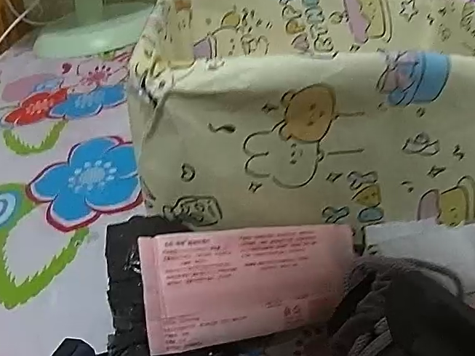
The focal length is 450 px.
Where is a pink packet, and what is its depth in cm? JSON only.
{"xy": [220, 287], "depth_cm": 15.0}
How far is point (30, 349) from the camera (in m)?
0.168
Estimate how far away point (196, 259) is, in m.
0.148
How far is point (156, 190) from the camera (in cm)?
16.8
